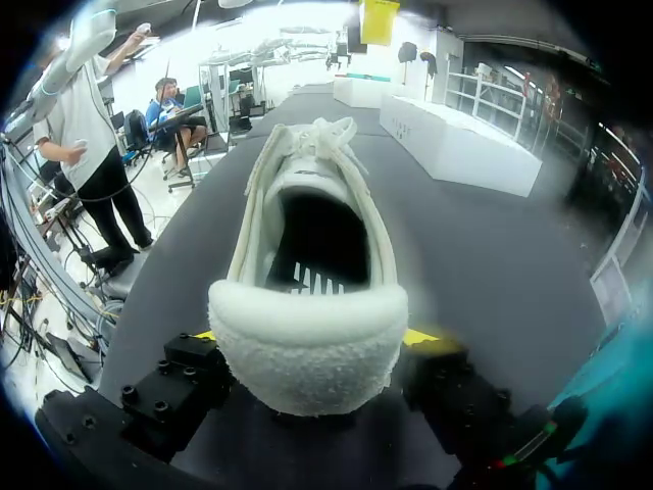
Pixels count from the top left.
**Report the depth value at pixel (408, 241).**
0.205 metres

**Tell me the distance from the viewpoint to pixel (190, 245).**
0.203 metres

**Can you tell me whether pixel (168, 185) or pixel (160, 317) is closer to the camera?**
Pixel (160, 317)

